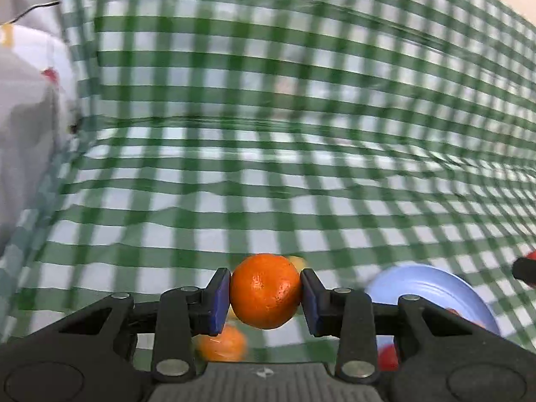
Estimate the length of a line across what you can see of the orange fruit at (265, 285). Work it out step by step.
Physical span: about 3.3 cm
Endpoints: (265, 253), (265, 329)
Apparent span = 329 - 253 = 76 px
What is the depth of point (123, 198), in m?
0.37
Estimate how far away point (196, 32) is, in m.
0.44
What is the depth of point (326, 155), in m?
0.53
